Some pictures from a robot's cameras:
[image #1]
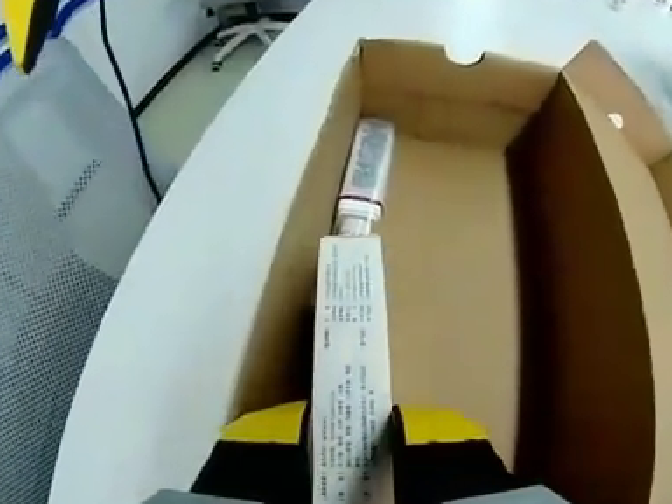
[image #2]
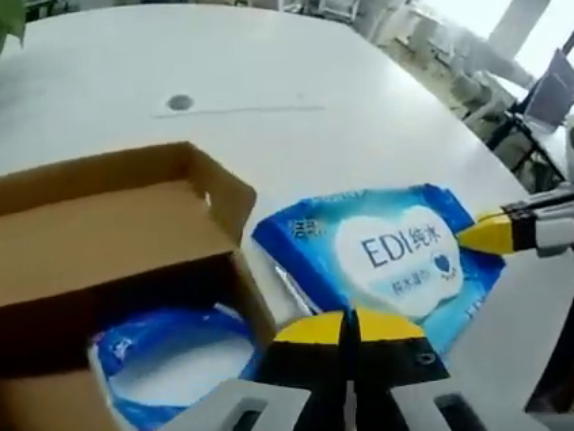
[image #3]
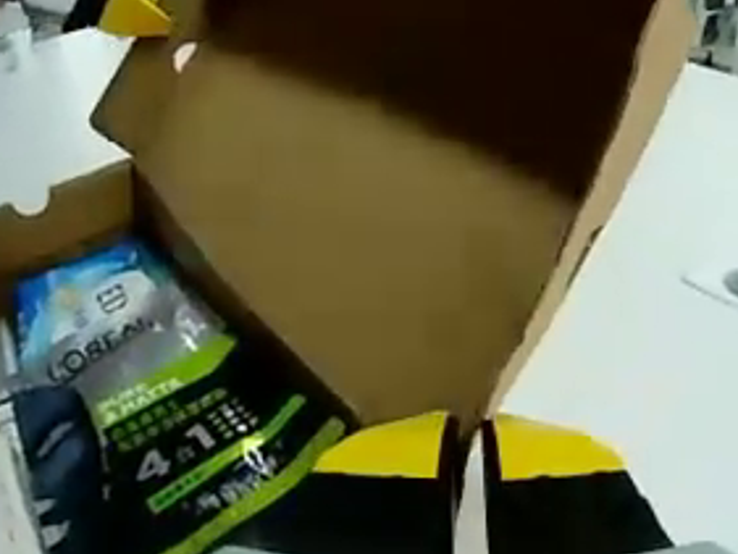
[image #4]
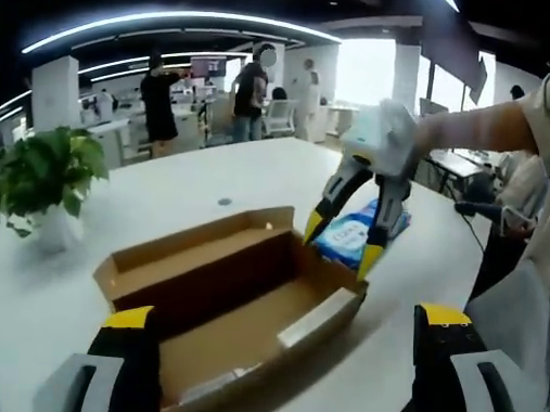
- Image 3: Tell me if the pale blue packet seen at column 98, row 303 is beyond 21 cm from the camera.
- yes
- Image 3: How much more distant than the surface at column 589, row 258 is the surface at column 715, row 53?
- around 217.1 cm
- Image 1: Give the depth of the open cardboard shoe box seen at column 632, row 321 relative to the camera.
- around 11.9 cm
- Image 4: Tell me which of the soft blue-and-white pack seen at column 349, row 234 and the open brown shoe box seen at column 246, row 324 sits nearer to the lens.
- the open brown shoe box
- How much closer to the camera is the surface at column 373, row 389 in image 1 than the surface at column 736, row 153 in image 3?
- 37.6 cm
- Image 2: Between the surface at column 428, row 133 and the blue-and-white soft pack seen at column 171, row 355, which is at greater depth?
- the surface at column 428, row 133
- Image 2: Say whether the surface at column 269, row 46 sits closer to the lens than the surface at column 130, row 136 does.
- no
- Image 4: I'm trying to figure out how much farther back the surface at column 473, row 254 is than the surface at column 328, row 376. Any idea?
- around 18.9 cm
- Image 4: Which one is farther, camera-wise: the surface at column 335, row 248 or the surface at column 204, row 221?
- the surface at column 204, row 221
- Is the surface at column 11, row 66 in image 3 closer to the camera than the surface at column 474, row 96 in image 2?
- yes
